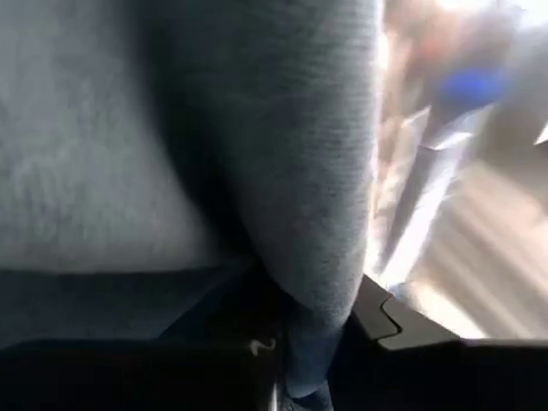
Where along the depth axis is point (306, 345), counting from the camera in cm? Just the number.
7.4
Please give distance of point (501, 347) from the denim at (319, 287). Measure in cm. Just the number.
3.6
How far is point (362, 311) away from point (344, 299) in cm? Just the number.
0.4
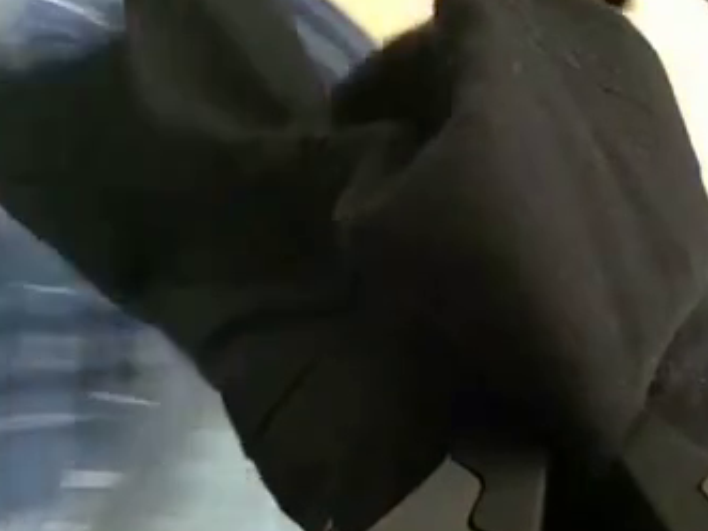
Where along the depth axis is the black fabric garment at (422, 234), counting from the camera in cm? Just the number.
9.7
Please give distance of point (193, 429) from the black fabric garment at (422, 234). Measure in cm. Just the number.
19.4
How far is point (512, 377) away from point (503, 431) in cm? Just the number.
1.2
